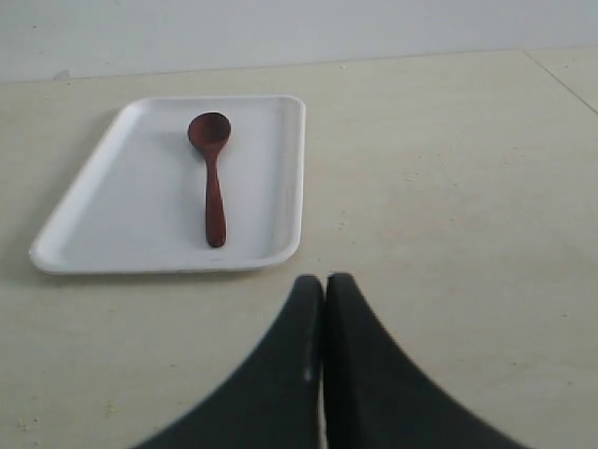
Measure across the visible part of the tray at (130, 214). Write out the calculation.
Actual span ≈ 19.7 cm
Edges: (70, 186), (302, 182)
Span in pixels = √((302 − 70)² + (186 − 182)²) = 232 px
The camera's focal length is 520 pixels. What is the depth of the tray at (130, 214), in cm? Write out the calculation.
Depth = focal length × actual span ÷ span in pixels = 520 × 19.7 ÷ 232 = 44.2 cm
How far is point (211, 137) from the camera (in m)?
0.506
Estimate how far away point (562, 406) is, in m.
0.288
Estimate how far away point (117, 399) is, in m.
0.293
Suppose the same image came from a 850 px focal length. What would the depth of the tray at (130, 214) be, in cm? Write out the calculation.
Depth = focal length × actual span ÷ span in pixels = 850 × 19.7 ÷ 232 = 72.2 cm
